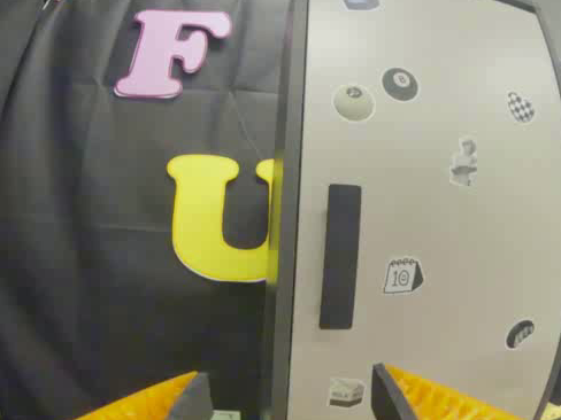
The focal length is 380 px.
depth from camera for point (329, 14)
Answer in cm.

around 37.6 cm

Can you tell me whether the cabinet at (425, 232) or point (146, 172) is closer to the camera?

the cabinet at (425, 232)

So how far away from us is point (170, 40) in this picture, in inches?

around 32.8 in

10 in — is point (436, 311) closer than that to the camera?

no

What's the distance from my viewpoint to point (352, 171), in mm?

around 364 mm

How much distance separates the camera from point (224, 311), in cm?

around 73.4 cm

